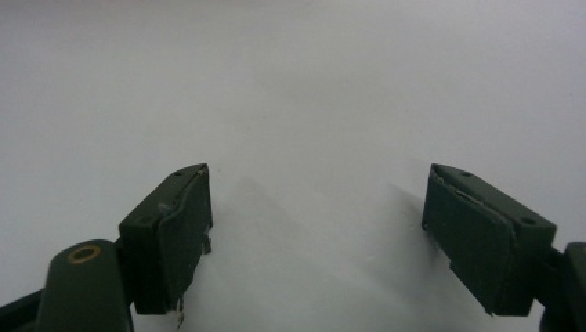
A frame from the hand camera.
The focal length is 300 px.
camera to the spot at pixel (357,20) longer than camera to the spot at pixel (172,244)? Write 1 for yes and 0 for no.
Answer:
1
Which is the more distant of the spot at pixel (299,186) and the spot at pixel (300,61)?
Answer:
the spot at pixel (300,61)
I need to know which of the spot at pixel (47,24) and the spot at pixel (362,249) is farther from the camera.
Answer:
the spot at pixel (47,24)
